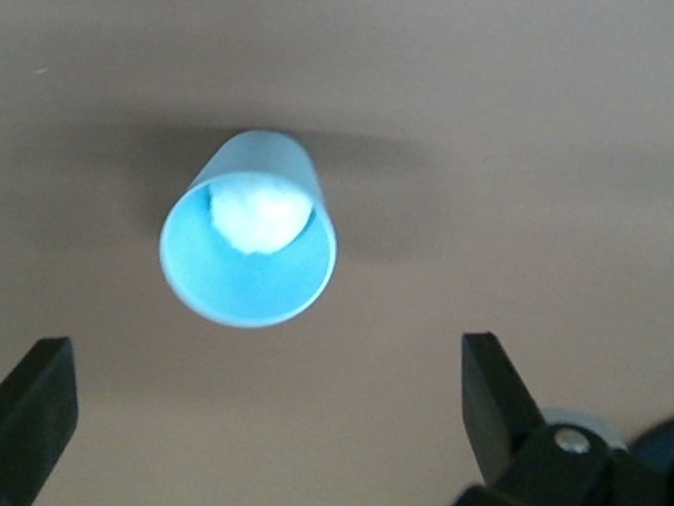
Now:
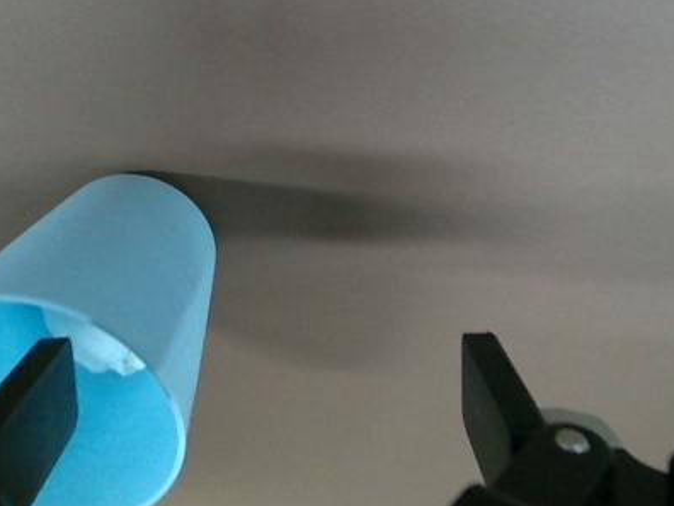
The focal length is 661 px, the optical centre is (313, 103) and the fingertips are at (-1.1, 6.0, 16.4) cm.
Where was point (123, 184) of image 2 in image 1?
[256, 132]
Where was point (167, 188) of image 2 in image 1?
[283, 136]
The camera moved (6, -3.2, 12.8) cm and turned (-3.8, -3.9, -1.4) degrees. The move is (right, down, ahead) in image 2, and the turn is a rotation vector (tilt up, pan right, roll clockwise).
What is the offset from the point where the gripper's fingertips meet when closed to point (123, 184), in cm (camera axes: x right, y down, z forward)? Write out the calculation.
In image 1: (256, 132)
Lens distortion: small
With the camera's turn undone = (256, 132) rotated by (3.8, 3.9, 1.4) degrees = (301, 87)
Parallax in x = 301 - 123 = 178 px
Pixels from centre = 301 - 313 = -12 px
Depth = (focal length · move right - pixels from centre · move ahead) / parallax = (661 · 6 - (-12) · 12.8) / 178 = (3966 - (-153.6)) / 178 = 4119.6 / 178 = 23.1 cm
Right of the camera = (x - centre x) · depth / focal length = (123 - 313) · 23.1 / 661 = -6.6 cm
Down from the camera = (y - centre y) · depth / focal length = (184 - 103) · 23.1 / 661 = 2.8 cm
From the fingertips = (right, down, depth) - fingertips = (-6.6, 2.8, 23.1) - (-1.1, 6.0, 16.4) = (-5.5, -3.2, 6.7) cm
Would closing now pinch that exact spot? no
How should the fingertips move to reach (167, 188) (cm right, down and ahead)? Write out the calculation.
In image 1: (283, 136)
Lens distortion: small
With the camera's turn undone = (283, 136) rotated by (3.8, 3.9, 1.4) degrees = (328, 92)
Parallax in x = 328 - 167 = 161 px
Pixels from centre = 328 - 313 = 15 px
Depth = (focal length · move right - pixels from centre · move ahead) / parallax = (661 · 6 - 15 · 12.8) / 161 = (3966 - 192) / 161 = 3774 / 161 = 23.4 cm
Right of the camera = (x - centre x) · depth / focal length = (167 - 313) · 23.4 / 661 = -5.2 cm
Down from the camera = (y - centre y) · depth / focal length = (188 - 103) · 23.4 / 661 = 3.0 cm
From the fingertips = (right, down, depth) - fingertips = (-5.2, 3.0, 23.4) - (-1.1, 6.0, 16.4) = (-4.1, -3.0, 7.0) cm
Would closing now pinch that exact spot? no
